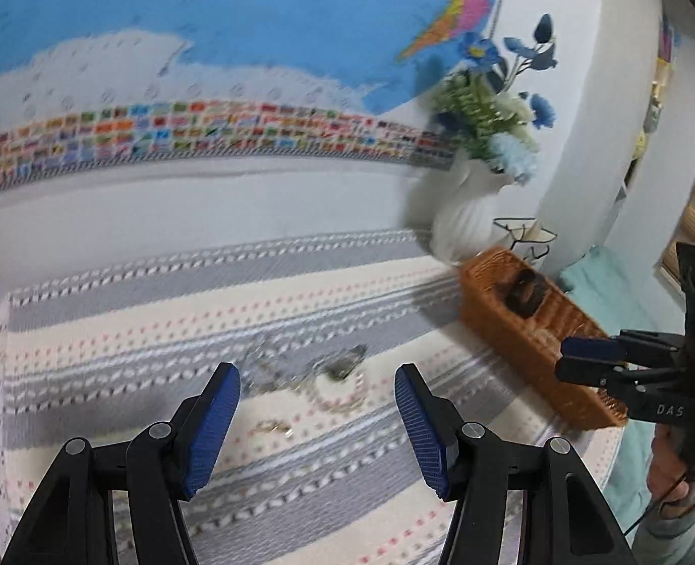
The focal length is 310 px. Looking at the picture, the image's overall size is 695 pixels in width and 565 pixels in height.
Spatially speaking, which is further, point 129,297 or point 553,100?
point 553,100

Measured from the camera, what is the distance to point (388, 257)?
442 millimetres

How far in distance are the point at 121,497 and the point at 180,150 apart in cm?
30.1

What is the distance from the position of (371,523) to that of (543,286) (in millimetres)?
355

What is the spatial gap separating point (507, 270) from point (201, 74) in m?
0.479

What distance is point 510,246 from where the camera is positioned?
23.08 inches

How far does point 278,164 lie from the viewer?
1.058ft

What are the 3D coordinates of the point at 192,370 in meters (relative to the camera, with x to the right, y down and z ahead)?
(-0.129, 0.074, 0.230)

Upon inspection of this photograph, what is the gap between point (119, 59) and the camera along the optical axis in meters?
0.156

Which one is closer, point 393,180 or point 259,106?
point 259,106

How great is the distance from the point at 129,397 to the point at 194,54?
11.77 inches

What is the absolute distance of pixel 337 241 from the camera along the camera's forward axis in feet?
1.380

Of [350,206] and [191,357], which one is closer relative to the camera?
[191,357]

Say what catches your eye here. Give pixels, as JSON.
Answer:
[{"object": "basket", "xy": [528, 324]}]

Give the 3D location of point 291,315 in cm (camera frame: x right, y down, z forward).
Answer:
(-5.6, 3.4, 31.1)

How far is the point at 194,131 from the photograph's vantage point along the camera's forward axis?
24.5 centimetres

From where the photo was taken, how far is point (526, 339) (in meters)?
0.283

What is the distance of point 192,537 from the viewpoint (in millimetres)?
130
